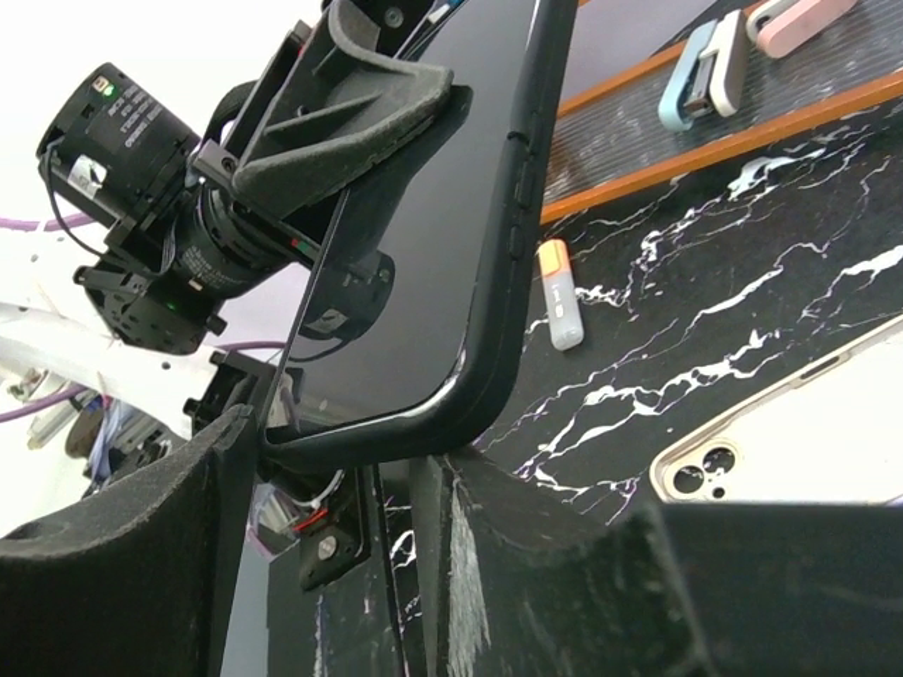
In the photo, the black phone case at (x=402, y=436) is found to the right of the gripper.
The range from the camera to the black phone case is 10.8 cm.
